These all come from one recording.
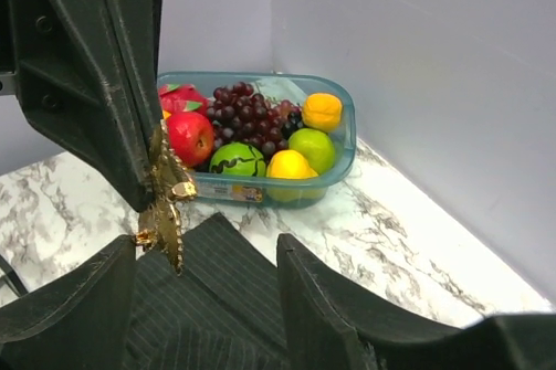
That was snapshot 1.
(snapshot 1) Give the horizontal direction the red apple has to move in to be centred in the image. right
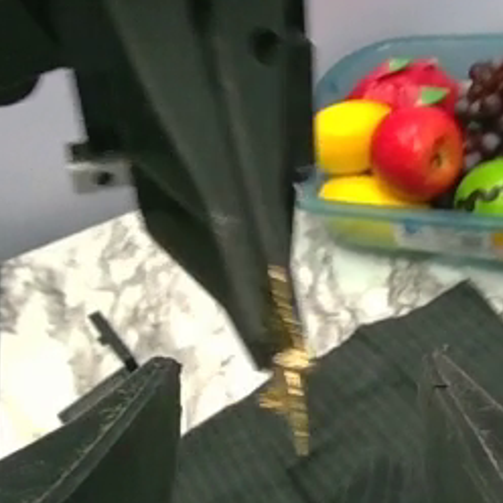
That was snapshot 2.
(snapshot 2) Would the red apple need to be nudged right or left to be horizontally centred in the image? left
